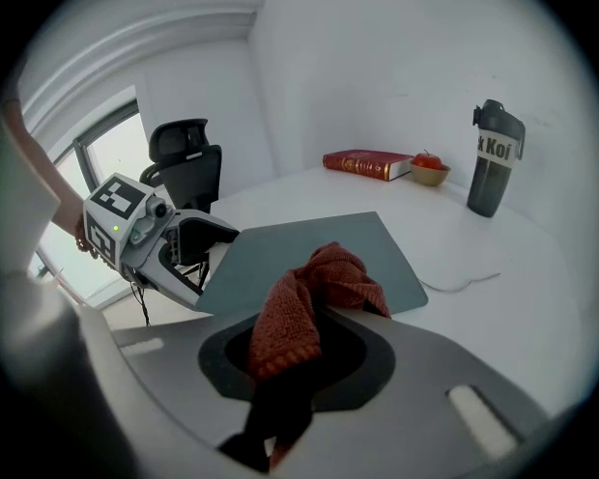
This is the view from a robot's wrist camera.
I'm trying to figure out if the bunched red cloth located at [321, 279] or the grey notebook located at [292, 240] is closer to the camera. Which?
the bunched red cloth
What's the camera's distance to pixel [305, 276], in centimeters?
11.4 centimeters
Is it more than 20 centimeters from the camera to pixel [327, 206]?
yes
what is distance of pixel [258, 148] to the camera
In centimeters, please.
122.1 centimeters
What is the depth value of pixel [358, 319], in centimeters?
8.1 centimeters
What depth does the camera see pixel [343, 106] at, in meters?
0.468 meters
